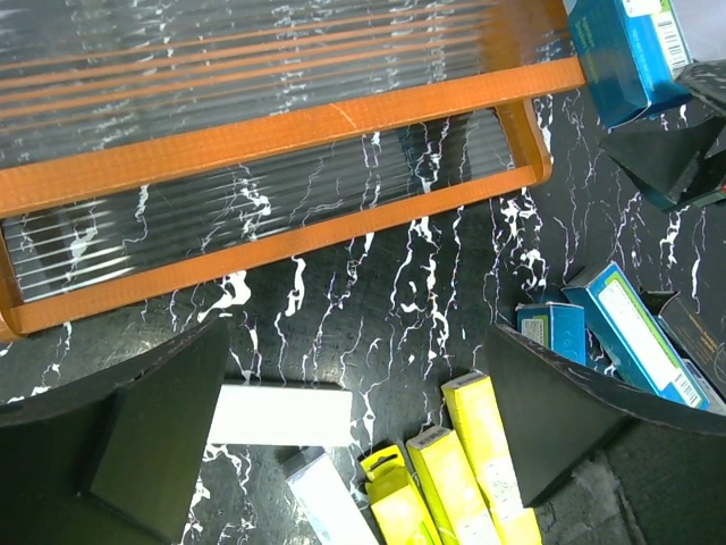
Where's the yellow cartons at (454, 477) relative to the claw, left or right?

Right

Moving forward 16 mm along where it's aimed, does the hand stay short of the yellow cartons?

Yes

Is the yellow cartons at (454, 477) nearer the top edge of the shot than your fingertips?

No

